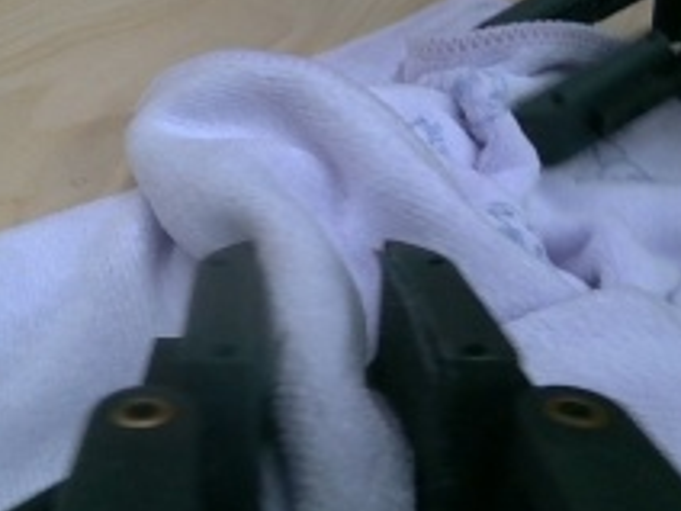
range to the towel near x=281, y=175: 5 inches
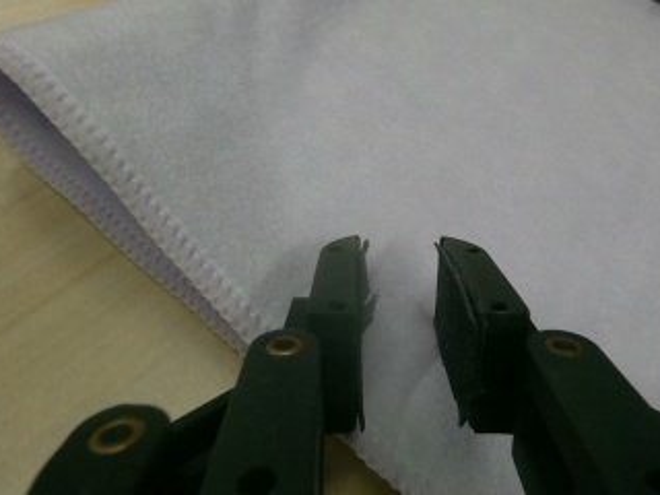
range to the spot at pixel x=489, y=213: 6 inches
